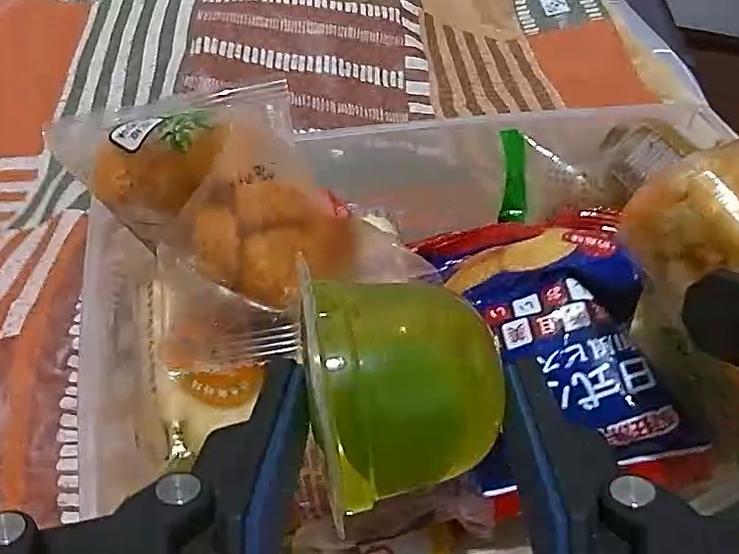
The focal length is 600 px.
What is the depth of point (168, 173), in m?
0.14
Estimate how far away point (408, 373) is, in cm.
10.3
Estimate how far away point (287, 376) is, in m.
0.10
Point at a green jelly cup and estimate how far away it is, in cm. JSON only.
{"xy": [399, 361], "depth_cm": 10.3}
